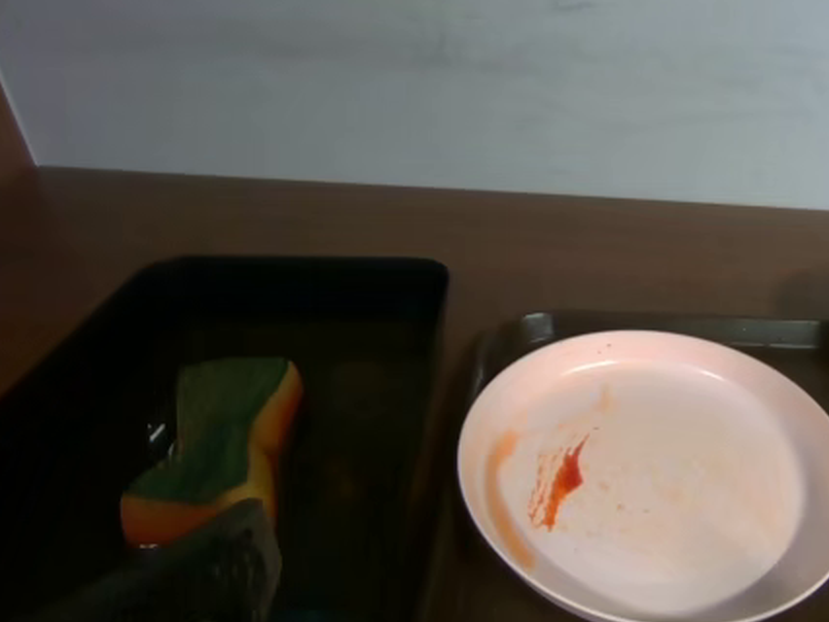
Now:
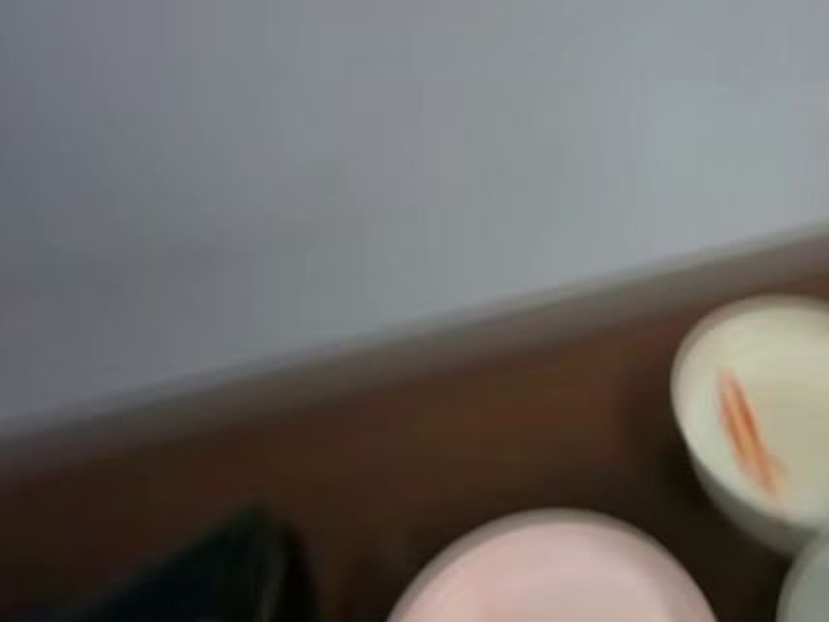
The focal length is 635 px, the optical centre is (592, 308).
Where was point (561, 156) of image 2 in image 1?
[788, 38]
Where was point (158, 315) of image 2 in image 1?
[379, 93]
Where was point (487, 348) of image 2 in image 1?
[653, 221]
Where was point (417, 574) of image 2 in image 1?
[541, 351]
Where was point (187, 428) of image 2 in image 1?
[367, 208]
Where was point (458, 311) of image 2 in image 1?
[635, 179]
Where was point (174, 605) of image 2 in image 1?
on the gripper
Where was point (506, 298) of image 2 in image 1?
[686, 180]
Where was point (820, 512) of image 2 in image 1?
out of view
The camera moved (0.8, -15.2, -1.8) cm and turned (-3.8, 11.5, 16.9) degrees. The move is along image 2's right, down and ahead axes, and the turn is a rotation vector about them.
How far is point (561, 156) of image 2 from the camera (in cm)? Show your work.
In image 1: (788, 38)
Lens distortion: small
Without the rotation = (788, 38) rotated by (3.8, -11.5, -16.9) degrees = (569, -32)
Shift in y = -32 - 156 = -188 px
Pixels from centre = -32 - 308 = -340 px
Depth = (focal length * move down - pixels from centre * move ahead) / shift = (635 * (-15.2) - (-340) * (-1.8)) / (-188) = (-9652 - 612) / (-188) = -10264 / (-188) = 54.6 cm
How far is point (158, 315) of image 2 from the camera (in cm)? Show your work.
In image 1: (379, 93)
Lens distortion: small
Without the rotation = (379, 93) rotated by (3.8, -11.5, -16.9) degrees = (149, 121)
Shift in y = 121 - 315 = -194 px
Pixels from centre = 121 - 308 = -187 px
Depth = (focal length * move down - pixels from centre * move ahead) / shift = (635 * (-15.2) - (-187) * (-1.8)) / (-194) = (-9652 - 336.6) / (-194) = -9988.6 / (-194) = 51.5 cm
